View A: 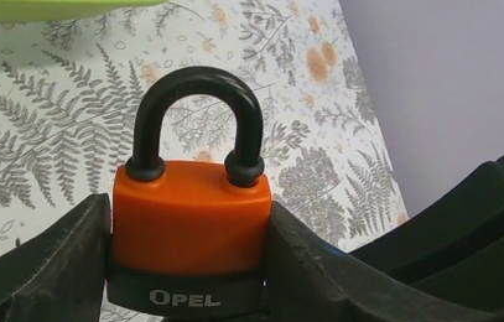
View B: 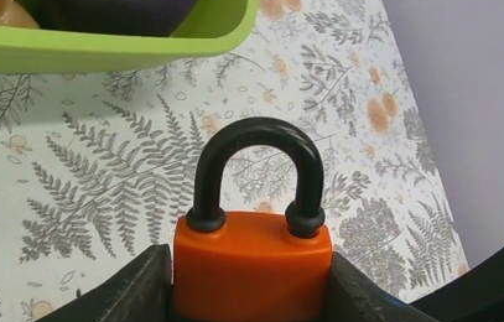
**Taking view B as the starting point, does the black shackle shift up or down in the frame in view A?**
up

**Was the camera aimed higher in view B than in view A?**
yes

